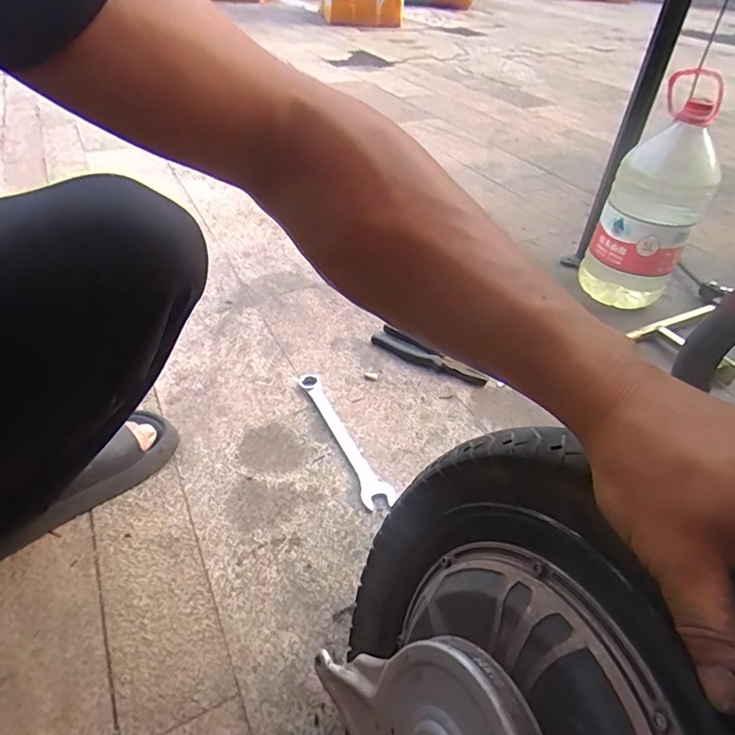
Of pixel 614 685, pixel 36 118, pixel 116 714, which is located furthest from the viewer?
pixel 36 118

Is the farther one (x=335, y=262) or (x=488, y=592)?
(x=488, y=592)

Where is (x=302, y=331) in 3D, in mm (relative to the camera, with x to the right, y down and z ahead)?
(-110, -61, 844)

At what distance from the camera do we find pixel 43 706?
437 mm

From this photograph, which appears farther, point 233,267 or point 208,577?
point 233,267

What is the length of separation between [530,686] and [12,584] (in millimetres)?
522

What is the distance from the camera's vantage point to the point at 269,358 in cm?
79.0

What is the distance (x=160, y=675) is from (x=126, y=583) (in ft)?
0.336

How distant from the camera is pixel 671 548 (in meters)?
0.187

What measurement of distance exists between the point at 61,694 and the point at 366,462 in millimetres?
377

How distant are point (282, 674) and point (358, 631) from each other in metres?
0.107

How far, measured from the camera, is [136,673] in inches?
18.09

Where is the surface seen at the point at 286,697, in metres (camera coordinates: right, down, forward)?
(-0.072, 0.296, 0.451)

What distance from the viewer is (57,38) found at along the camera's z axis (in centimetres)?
18.6

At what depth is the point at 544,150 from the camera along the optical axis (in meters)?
1.710

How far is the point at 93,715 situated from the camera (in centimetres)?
43.4

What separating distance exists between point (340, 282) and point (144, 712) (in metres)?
0.425

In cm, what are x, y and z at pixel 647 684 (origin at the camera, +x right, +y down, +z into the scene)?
(12.4, 14.0, 22.2)

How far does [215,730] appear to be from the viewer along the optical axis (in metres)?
0.431

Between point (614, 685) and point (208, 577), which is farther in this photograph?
point (208, 577)

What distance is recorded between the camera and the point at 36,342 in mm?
345

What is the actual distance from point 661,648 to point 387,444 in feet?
1.533

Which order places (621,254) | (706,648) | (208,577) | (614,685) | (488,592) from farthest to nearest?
(621,254) > (208,577) > (488,592) > (614,685) > (706,648)
